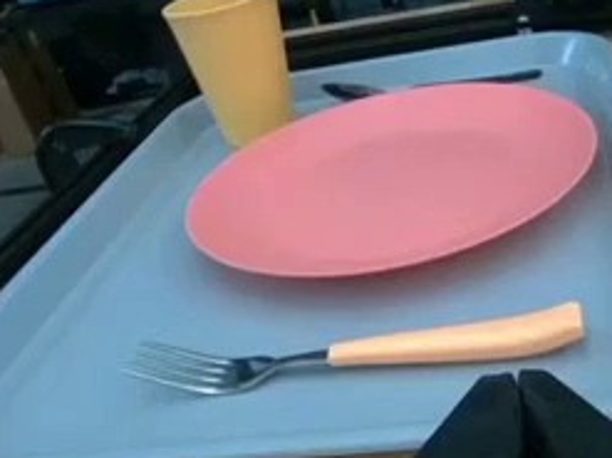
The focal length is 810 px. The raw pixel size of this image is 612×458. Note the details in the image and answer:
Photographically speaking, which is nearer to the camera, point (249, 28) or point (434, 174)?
point (434, 174)

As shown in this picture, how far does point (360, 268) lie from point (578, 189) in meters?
0.136

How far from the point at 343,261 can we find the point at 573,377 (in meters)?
0.152

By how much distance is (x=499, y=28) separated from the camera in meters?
0.686

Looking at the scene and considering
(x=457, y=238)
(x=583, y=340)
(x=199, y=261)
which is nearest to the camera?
(x=583, y=340)

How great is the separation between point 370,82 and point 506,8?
0.562ft

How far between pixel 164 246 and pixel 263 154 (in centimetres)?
9.1

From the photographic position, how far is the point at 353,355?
1.135ft

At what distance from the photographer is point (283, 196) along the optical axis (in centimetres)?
51.1

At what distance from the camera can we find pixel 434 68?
2.068 ft

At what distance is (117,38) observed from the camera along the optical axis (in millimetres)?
2308

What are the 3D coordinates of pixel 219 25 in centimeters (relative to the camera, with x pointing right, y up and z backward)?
(-5.5, 13.6, -56.3)

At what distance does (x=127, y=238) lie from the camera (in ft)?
1.738

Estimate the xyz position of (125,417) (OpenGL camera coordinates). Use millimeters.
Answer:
(-78, -83, -368)

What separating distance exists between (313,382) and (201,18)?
305 millimetres

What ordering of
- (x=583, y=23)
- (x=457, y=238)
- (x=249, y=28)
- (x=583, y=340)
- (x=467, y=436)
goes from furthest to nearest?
1. (x=583, y=23)
2. (x=249, y=28)
3. (x=457, y=238)
4. (x=583, y=340)
5. (x=467, y=436)

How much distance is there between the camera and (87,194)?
0.586 meters

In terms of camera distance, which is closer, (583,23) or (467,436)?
(467,436)

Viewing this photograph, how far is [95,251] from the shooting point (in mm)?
513

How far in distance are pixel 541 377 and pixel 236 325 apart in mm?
319

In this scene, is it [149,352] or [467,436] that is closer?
[467,436]

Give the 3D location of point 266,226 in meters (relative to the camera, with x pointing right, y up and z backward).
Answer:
(-0.021, 0.001, -0.481)

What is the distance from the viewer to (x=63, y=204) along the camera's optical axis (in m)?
0.574
